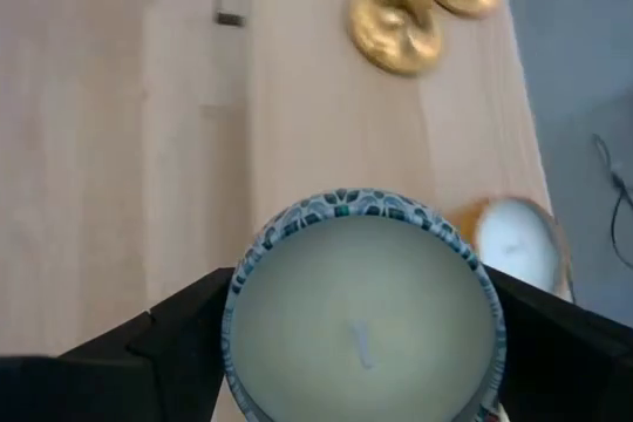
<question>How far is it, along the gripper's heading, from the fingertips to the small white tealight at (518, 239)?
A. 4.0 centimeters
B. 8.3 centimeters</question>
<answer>B. 8.3 centimeters</answer>
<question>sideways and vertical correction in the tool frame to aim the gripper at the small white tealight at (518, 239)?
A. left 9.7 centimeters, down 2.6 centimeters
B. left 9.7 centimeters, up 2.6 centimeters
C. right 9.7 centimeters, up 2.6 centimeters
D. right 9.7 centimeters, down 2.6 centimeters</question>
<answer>D. right 9.7 centimeters, down 2.6 centimeters</answer>
